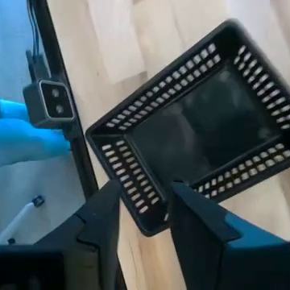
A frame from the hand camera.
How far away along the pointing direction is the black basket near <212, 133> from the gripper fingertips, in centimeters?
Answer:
14.6 centimeters.
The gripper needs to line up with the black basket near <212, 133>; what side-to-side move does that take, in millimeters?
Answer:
80 millimeters to the right.
